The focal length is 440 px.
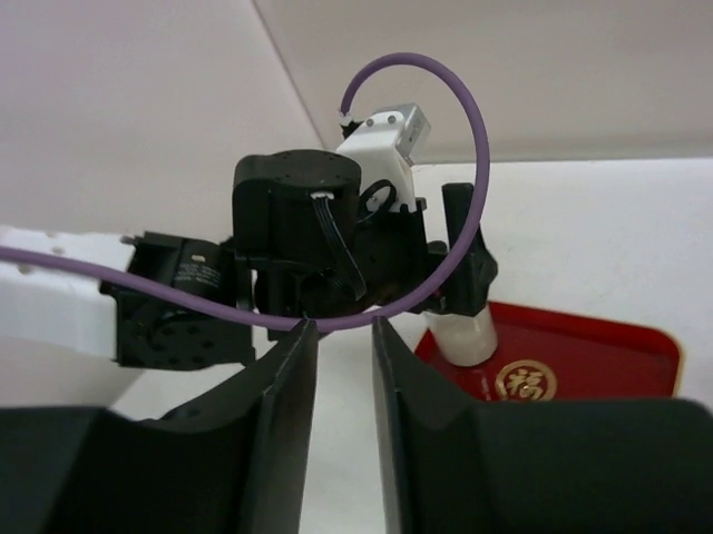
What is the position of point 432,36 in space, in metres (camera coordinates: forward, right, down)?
(0.666, 0.114, -0.360)

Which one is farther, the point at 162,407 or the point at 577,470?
the point at 162,407

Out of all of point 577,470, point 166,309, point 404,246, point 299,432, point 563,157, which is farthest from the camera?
point 563,157

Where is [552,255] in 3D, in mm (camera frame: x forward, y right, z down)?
(533, 236, -19)

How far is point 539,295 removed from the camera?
1.631 ft

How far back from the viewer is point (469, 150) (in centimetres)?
78.6

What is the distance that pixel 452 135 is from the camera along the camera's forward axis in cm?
78.2

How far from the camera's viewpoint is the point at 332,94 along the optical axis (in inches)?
34.59

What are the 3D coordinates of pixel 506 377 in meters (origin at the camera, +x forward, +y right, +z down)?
(0.438, 0.149, 0.107)

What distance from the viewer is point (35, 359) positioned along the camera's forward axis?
2.119ft

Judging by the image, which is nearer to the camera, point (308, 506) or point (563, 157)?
point (308, 506)

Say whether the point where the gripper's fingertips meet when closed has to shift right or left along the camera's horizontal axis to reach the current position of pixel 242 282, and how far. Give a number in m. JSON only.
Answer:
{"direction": "left", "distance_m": 0.063}

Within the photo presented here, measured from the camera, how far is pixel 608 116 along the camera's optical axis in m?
0.603

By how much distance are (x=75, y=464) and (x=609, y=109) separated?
2.340 ft

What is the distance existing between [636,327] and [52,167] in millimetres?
760

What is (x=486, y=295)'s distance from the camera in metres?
0.358

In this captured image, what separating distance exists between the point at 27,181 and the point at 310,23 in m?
0.526

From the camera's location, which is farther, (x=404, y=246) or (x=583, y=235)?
(x=583, y=235)

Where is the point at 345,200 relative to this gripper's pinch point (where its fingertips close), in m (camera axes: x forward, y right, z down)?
(0.088, -0.002, -0.057)

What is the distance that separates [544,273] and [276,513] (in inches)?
19.54

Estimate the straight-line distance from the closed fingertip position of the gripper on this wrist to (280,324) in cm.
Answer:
10.1

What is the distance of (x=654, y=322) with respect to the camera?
418 millimetres

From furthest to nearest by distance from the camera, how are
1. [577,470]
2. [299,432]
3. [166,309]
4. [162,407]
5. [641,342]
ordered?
[162,407] → [641,342] → [166,309] → [299,432] → [577,470]

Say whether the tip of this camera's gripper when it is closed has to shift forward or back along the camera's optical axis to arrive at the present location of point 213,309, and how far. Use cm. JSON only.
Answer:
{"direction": "forward", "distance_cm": 8.7}

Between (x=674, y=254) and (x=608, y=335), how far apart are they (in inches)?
5.24

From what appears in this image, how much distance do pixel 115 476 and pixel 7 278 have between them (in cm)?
25.1

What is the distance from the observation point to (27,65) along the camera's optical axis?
0.585 meters
